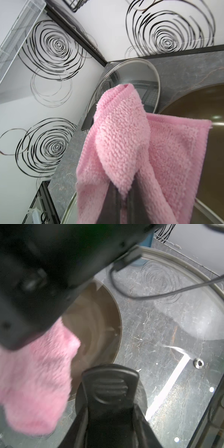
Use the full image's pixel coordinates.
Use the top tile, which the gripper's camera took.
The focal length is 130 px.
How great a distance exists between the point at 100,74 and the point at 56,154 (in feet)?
1.70

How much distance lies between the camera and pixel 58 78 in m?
0.68

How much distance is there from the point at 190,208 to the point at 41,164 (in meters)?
0.79

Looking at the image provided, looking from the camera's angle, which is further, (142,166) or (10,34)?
(10,34)

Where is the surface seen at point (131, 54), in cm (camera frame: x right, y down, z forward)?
(10.2, -26.8, 62.2)

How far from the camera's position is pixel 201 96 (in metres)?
0.25

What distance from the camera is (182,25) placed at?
1.221ft

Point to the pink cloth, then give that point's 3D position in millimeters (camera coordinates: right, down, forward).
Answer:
[122,145], at (7, 20, 79)

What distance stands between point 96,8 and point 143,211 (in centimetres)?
61.6

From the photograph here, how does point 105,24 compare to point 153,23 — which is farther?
point 105,24

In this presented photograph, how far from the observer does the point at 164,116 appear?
0.12m

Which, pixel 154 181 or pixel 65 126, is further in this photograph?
pixel 65 126

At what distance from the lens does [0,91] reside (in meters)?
0.56

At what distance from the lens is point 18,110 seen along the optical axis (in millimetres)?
612

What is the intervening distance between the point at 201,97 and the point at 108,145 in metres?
0.26

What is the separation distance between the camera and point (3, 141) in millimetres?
602

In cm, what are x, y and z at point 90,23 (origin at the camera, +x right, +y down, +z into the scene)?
(-10.0, -38.6, 59.7)

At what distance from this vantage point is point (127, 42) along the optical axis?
56.7cm
